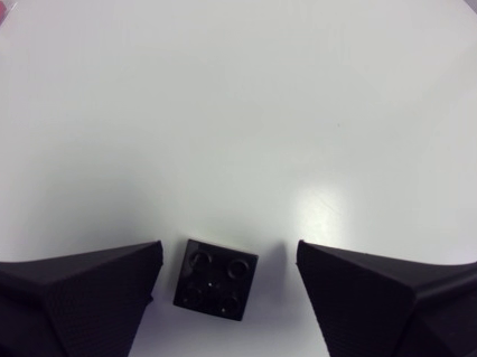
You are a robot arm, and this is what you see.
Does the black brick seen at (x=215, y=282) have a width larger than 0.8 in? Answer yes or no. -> yes
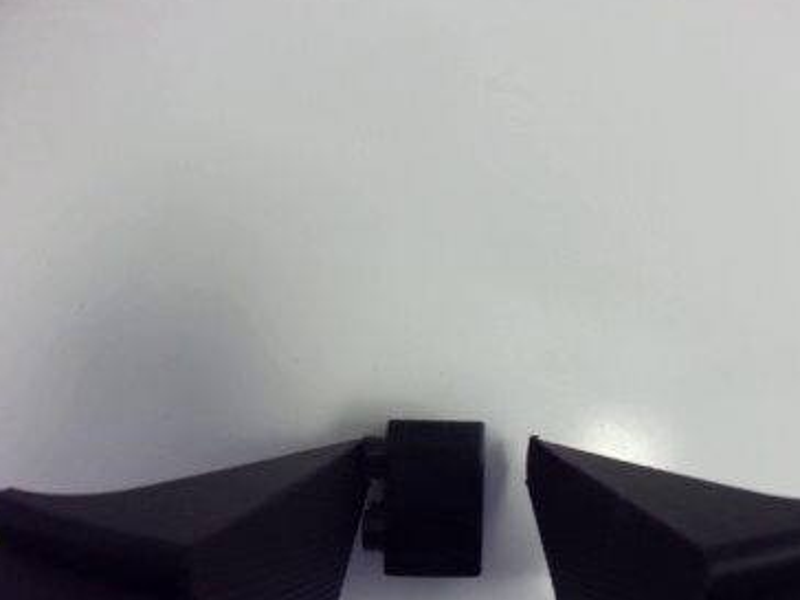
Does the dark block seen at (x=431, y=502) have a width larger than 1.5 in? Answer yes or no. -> no
